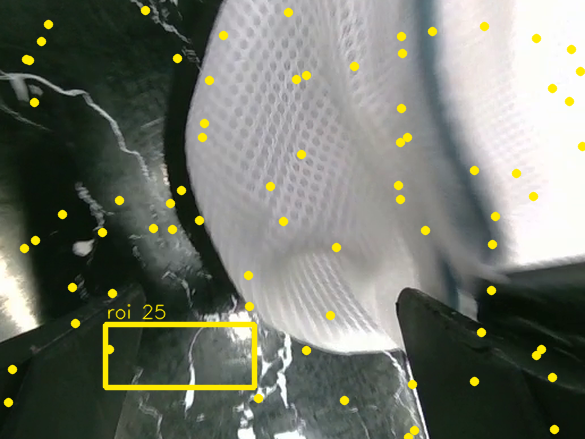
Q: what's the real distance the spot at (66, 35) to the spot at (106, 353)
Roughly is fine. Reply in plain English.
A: I get 11 cm.
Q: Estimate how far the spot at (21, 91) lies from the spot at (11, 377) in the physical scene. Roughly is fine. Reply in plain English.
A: 11 cm or so.
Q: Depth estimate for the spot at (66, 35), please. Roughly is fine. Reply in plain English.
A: Close to 15 cm.
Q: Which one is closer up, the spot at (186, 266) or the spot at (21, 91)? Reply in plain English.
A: Going with the spot at (21, 91).
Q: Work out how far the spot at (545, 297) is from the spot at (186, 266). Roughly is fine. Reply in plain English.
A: Estimated: 12 cm.
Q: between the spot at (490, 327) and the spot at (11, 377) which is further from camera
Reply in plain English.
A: Looks like the spot at (490, 327).
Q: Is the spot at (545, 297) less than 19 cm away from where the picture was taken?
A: yes
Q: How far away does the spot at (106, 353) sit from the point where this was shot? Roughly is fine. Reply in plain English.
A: 11 cm.
